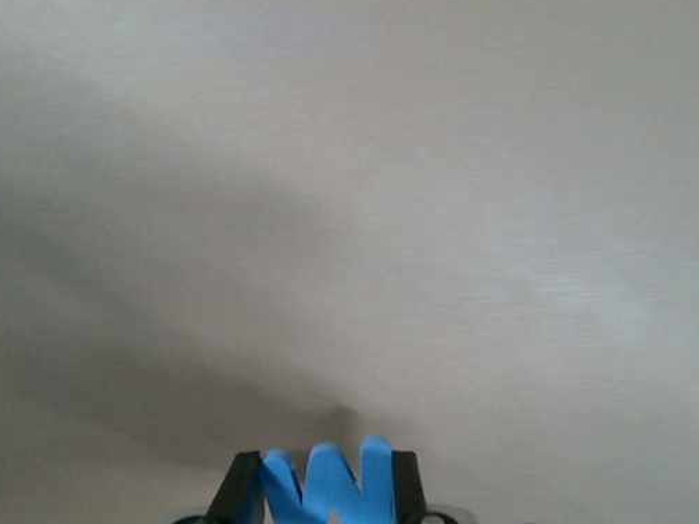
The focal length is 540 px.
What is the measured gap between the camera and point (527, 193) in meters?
0.179

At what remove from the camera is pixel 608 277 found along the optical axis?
0.595ft

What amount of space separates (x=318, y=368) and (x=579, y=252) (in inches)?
3.79

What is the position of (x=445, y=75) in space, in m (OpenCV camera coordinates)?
(0.032, -0.061, 0.177)

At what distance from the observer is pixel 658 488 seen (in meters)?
0.185

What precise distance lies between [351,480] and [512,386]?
67 millimetres

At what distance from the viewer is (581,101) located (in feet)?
0.588

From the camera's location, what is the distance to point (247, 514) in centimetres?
13.5

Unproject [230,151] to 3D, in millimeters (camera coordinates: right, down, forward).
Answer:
(-38, -35, 174)

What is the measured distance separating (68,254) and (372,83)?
0.112m

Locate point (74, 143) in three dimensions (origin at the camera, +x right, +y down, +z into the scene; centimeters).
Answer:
(-8.7, -3.7, 17.2)

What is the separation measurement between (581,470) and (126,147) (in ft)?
0.617

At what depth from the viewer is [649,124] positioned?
0.181 metres

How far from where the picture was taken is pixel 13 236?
172 mm

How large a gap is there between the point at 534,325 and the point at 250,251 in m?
0.099

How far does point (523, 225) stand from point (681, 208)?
5.6cm

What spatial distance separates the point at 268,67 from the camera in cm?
17.4

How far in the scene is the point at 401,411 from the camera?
0.589 feet
